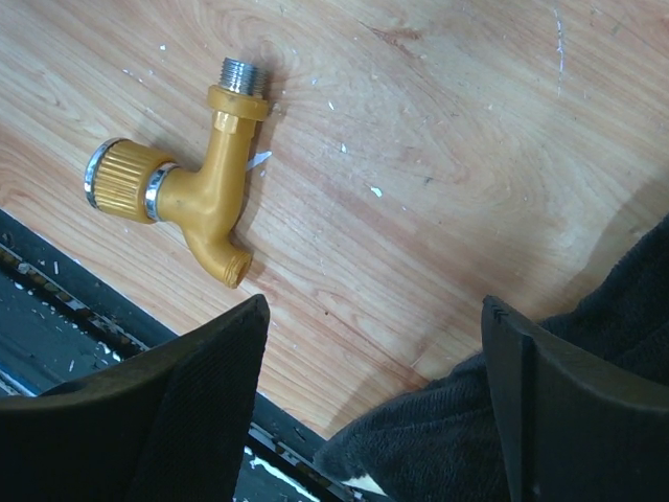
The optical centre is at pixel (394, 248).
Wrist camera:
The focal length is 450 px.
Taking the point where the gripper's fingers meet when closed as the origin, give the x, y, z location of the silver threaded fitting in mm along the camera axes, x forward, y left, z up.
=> (52, 62, 96)
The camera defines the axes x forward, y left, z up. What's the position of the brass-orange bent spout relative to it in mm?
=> (209, 118, 28)
